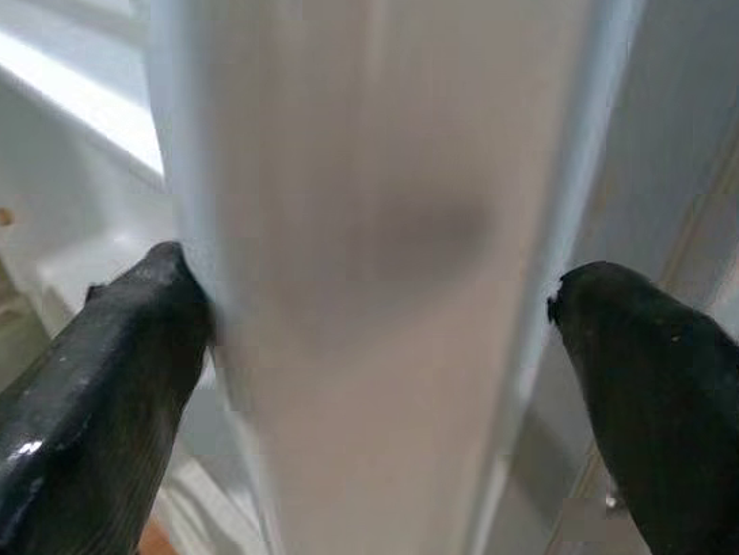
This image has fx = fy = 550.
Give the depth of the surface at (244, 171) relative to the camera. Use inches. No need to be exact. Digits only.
3
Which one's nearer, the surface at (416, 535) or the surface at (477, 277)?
surface at (477, 277)
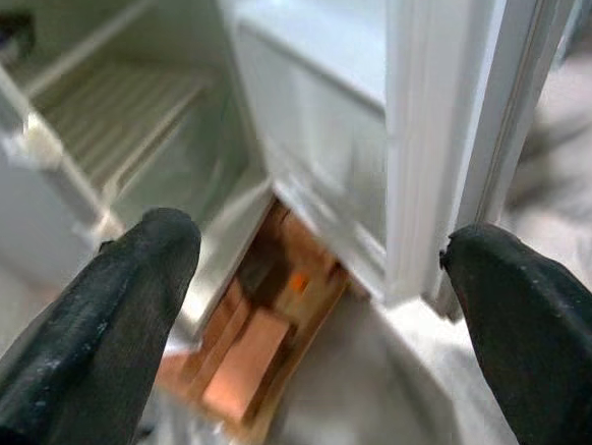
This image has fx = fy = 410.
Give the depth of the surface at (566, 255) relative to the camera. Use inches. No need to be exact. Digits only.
37
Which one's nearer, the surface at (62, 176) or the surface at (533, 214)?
surface at (62, 176)
